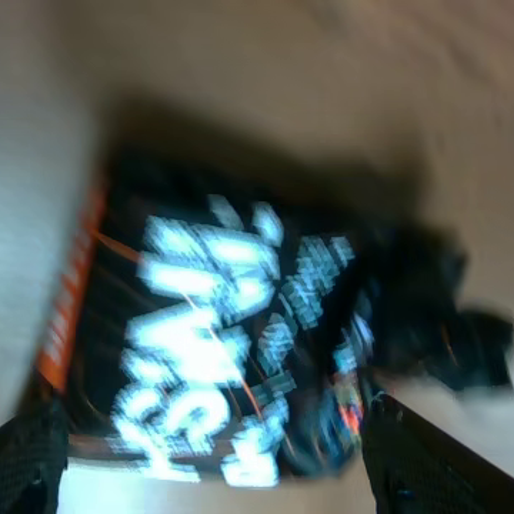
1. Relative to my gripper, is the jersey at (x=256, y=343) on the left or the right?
Right.
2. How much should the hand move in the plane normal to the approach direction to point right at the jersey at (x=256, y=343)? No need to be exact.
Right: 0.02 m / down: 0.05 m.
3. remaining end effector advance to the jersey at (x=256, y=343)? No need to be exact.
~0.10 m.
